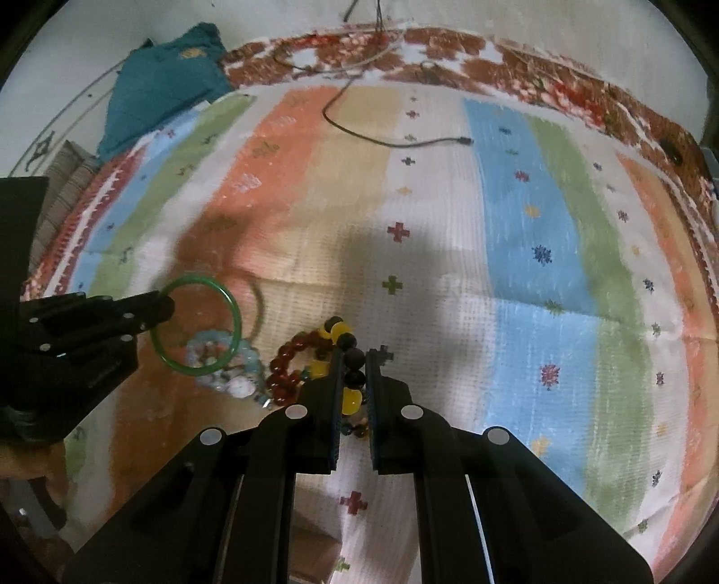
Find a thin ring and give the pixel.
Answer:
[238,318]

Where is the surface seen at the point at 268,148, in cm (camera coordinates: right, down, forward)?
(-12.2, -19.7, 32.3)

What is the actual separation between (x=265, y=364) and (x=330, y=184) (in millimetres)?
194

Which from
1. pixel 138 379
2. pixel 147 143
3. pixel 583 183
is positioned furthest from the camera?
pixel 147 143

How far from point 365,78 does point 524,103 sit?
316mm

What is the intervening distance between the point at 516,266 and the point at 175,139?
59.6 cm

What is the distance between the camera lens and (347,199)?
26.8 centimetres

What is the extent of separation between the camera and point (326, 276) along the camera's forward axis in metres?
0.23

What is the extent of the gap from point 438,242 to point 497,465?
8.06 inches

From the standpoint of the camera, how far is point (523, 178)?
26.9 centimetres

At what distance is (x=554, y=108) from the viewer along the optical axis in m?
0.37

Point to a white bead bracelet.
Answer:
[237, 386]

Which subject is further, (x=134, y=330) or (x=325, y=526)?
(x=325, y=526)

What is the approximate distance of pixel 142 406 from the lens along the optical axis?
0.584 feet

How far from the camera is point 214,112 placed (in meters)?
0.41

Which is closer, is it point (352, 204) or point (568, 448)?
point (568, 448)

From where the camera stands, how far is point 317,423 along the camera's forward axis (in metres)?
0.08

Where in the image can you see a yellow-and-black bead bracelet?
(351, 399)

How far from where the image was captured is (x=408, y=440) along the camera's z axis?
0.235 ft

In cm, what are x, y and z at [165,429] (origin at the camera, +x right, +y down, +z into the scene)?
(-16.6, 11.7, 17.3)
